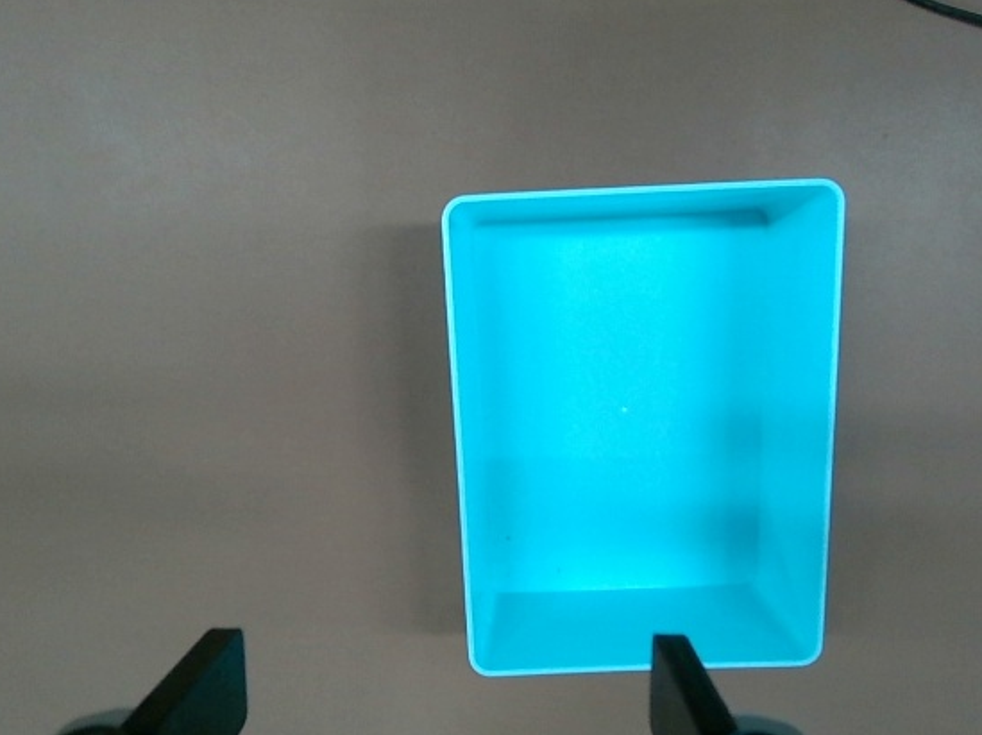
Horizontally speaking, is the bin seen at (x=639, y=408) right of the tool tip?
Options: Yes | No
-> Yes
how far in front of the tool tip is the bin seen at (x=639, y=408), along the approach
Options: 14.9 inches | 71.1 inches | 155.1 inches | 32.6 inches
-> 14.9 inches
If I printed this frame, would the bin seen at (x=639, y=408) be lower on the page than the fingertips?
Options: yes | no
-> no
